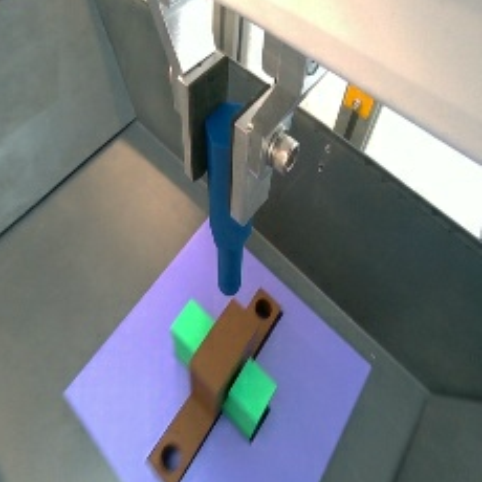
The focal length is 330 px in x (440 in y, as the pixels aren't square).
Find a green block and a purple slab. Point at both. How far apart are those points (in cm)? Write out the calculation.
Green block: at (250, 395), depth: about 28.1 cm
Purple slab: at (133, 388), depth: about 33.5 cm
Difference in the image plane: about 11.4 cm
Depth difference = 33.5 - 28.1 = 5.4 cm
Total distance = sqrt(difference in the image plane^2 + depth difference^2) = sqrt(11.4^2 + 5.4^2) = 12.6 cm
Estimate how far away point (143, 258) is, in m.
0.462
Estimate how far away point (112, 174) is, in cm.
52.6
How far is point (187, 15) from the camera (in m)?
0.121
